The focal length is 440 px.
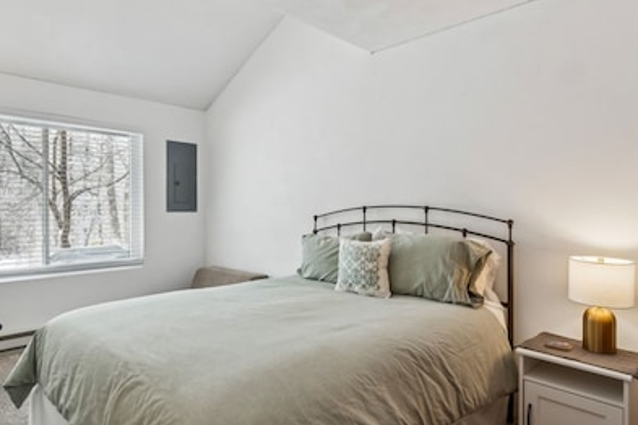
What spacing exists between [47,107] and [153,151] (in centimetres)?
108

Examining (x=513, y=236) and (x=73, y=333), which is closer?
(x=73, y=333)

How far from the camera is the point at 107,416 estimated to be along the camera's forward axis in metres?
1.48

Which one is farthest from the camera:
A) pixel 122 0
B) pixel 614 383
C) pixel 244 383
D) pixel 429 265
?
pixel 122 0

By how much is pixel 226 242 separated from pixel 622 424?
11.5 feet

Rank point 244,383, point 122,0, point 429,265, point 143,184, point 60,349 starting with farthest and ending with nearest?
point 143,184, point 122,0, point 429,265, point 60,349, point 244,383

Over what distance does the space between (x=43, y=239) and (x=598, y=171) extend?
418 cm

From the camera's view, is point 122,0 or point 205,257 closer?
point 122,0

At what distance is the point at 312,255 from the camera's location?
129 inches

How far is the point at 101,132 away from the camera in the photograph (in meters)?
4.10

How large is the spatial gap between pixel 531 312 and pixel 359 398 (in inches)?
63.5

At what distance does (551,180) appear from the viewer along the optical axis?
2.71 m

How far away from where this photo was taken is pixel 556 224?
8.85 feet

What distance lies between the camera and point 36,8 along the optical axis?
9.94ft

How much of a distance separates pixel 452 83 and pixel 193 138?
288cm

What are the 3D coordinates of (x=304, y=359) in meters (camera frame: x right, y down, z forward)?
(-0.06, 0.52, 1.60)

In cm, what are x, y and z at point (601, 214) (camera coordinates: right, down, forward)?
(146, 1, 256)

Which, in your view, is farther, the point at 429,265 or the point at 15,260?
the point at 15,260

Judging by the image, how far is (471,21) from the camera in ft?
9.80

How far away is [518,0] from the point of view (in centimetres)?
274

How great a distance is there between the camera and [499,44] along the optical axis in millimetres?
2882

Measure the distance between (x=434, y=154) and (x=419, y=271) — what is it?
89 centimetres

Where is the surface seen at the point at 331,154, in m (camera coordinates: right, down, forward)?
(0.09, -0.48, 3.74)
